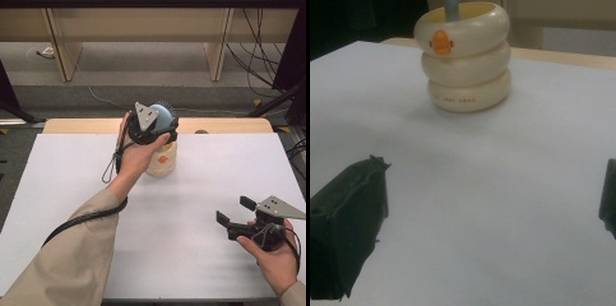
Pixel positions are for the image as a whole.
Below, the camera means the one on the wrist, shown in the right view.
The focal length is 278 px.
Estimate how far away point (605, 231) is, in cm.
18.5
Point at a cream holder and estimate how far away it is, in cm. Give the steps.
Pixel: (466, 58)
Edges: (421, 59), (509, 56)
Size in the image = √((509 − 421)² + (59 − 56)²) = 88 px
Physical size ≈ 9.6 cm
Distance = focal length × physical size / size in the image = 278 × 9.6 / 88 = 30.3 cm
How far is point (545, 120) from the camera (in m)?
0.29
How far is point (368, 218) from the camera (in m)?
0.08
